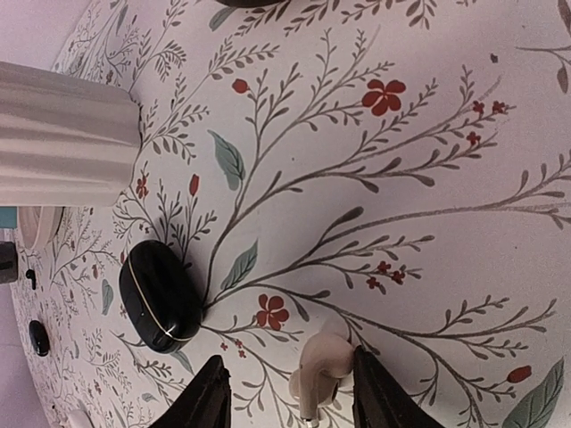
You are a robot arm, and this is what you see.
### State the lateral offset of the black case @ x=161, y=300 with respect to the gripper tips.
About 5.5 cm left, I think.

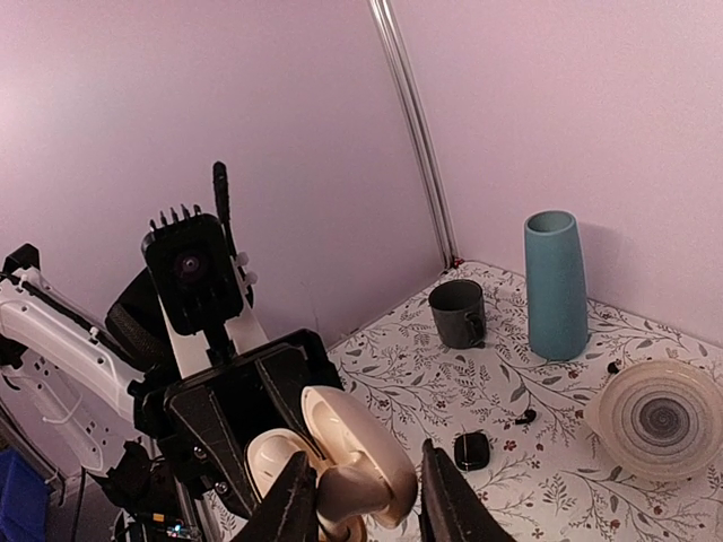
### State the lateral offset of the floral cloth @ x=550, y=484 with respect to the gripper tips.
About 21.8 cm right, I think.

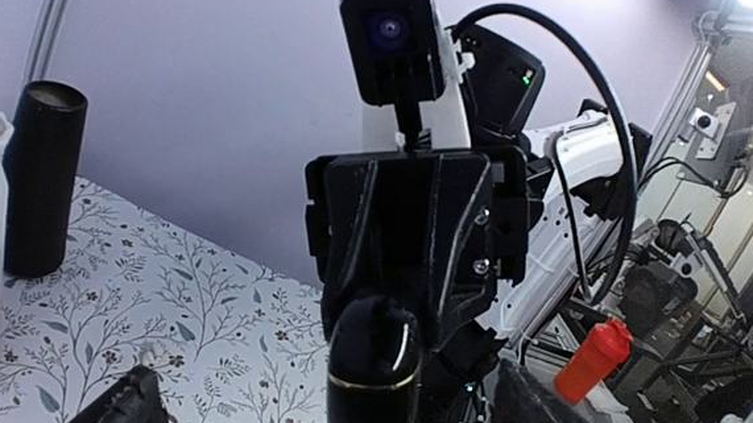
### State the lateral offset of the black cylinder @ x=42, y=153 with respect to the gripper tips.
About 27.8 cm left, I think.

